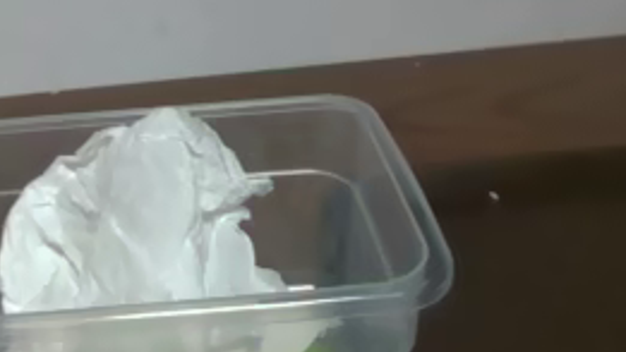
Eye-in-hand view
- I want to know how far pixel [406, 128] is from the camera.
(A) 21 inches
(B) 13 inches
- (A) 21 inches
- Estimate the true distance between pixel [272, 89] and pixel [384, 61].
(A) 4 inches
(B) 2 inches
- (A) 4 inches
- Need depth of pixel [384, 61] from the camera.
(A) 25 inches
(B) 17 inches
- (A) 25 inches
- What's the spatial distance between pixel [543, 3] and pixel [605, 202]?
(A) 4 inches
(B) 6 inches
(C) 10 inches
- (C) 10 inches
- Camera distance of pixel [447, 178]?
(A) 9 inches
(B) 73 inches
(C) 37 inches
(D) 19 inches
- (D) 19 inches
